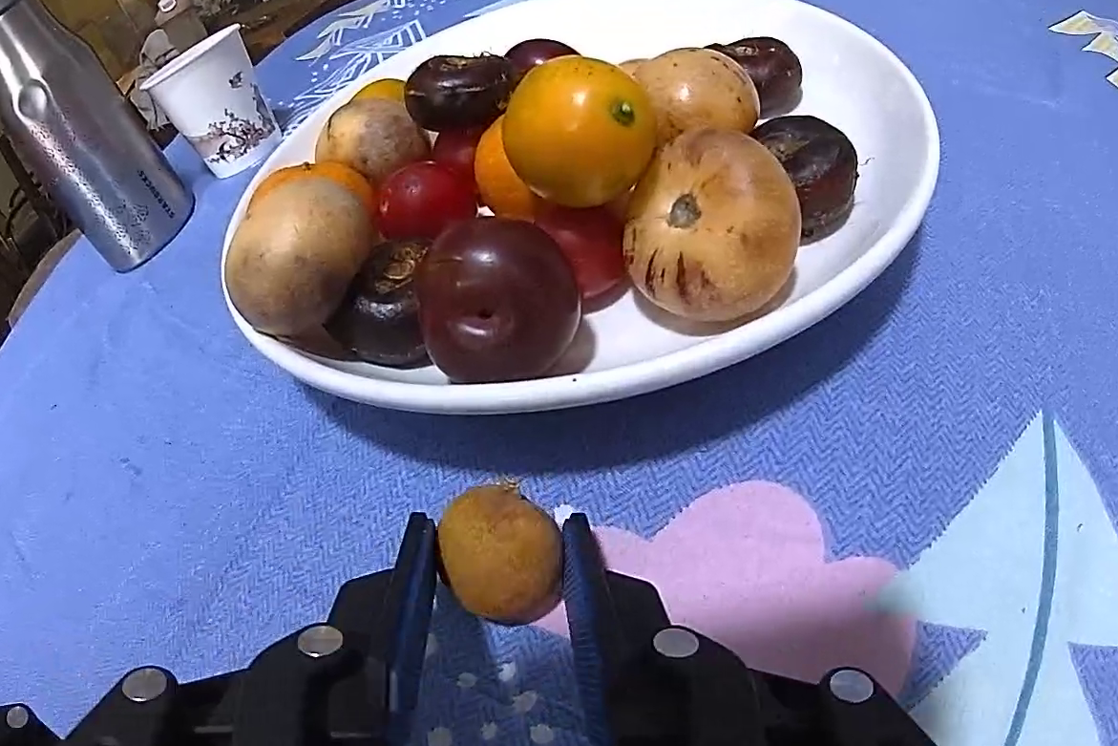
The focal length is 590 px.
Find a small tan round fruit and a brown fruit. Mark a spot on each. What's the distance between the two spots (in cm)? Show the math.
Small tan round fruit: pixel (498, 543), depth ~ 11.5 cm
Brown fruit: pixel (711, 233), depth ~ 12.0 cm
Gap across the image ~ 8.0 cm
Depth gap = 12.0 - 11.5 = 0.5 cm
Straight-line distance = sqrt(gap across the image**2 + depth gap**2) = sqrt(8.0**2 + 0.5**2) = 8.0 cm
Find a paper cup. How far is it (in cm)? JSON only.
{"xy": [207, 91], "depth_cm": 28.3}
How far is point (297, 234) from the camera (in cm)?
13.4
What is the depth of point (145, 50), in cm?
103.7
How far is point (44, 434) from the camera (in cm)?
23.4
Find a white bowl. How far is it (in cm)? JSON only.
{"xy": [896, 126], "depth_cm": 13.9}
